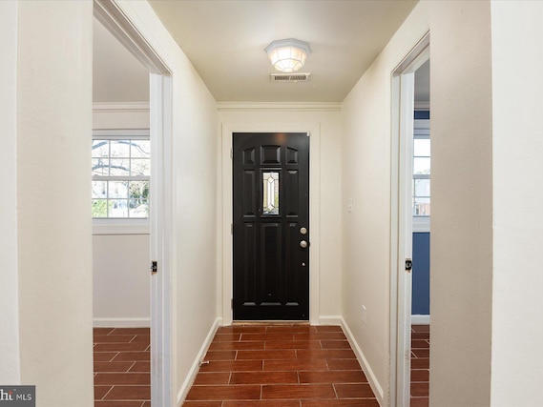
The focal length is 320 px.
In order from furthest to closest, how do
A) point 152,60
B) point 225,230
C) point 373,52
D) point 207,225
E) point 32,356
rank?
point 225,230 → point 207,225 → point 373,52 → point 152,60 → point 32,356

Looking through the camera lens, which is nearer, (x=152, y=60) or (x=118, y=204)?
(x=152, y=60)

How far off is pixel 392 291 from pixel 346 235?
1.23 m

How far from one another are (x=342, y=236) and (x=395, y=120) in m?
1.68

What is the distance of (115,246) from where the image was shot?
11.3ft

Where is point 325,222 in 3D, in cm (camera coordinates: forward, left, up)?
(348, -59, -21)

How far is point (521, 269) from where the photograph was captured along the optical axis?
2.86ft

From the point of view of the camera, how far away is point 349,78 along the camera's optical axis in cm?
269

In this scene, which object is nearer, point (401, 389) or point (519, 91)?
point (519, 91)

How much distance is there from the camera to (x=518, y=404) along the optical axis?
2.89 ft

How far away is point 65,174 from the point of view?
0.93 meters

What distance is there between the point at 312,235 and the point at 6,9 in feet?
9.91

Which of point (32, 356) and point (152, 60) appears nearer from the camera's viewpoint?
point (32, 356)

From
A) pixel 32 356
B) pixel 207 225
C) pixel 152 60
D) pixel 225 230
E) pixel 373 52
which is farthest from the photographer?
pixel 225 230

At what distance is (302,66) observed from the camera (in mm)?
2258

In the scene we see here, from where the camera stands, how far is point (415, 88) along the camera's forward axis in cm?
297

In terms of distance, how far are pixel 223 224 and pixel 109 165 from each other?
1439 millimetres

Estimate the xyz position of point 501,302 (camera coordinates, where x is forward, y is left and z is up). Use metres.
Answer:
(0.86, -0.62, -0.27)

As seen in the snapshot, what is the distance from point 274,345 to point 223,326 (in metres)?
0.71

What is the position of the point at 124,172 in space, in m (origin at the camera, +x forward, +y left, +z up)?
(3.58, 1.62, 0.34)

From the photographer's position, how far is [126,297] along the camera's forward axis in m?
3.44

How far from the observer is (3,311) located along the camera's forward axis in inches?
29.3

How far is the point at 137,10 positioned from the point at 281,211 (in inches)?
91.4
